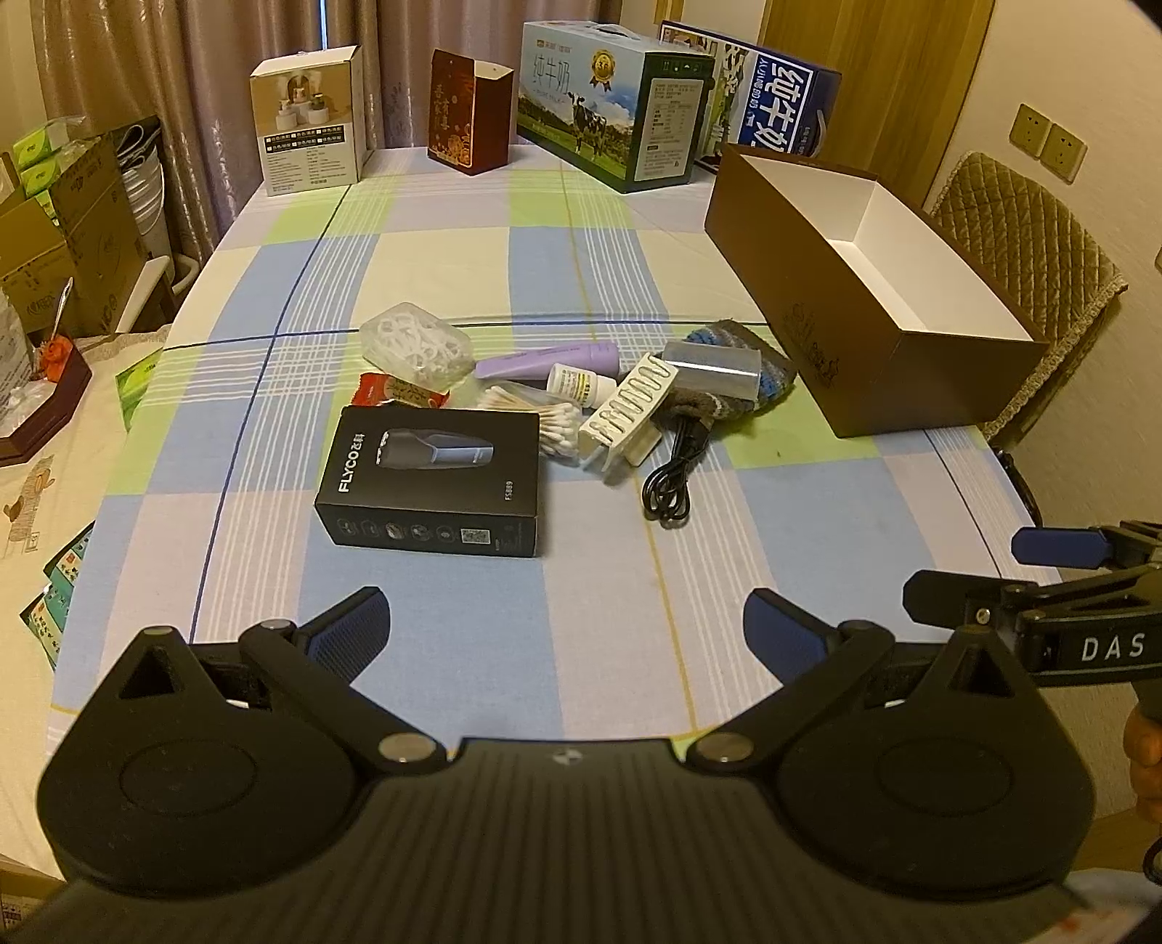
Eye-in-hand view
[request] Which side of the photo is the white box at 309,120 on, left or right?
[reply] Left.
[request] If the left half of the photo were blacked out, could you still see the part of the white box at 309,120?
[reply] No.
